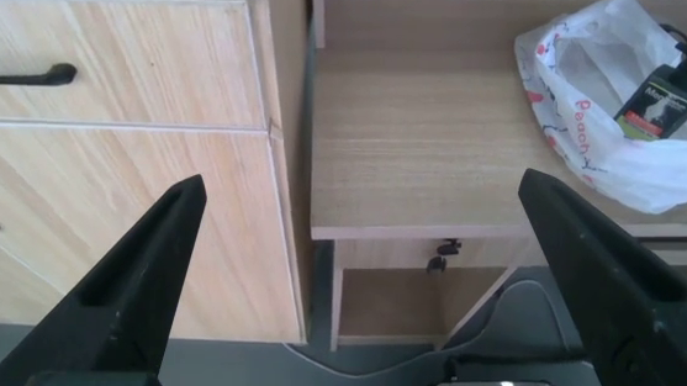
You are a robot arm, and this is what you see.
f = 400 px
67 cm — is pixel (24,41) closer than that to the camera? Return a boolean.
True
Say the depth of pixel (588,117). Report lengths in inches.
About 18.8 in from the camera.
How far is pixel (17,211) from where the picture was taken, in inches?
20.7 in or so.
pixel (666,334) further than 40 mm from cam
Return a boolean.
True
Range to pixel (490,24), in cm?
About 72.3 cm from the camera.
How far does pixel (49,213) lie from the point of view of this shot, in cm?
Roughly 52.9 cm from the viewpoint.
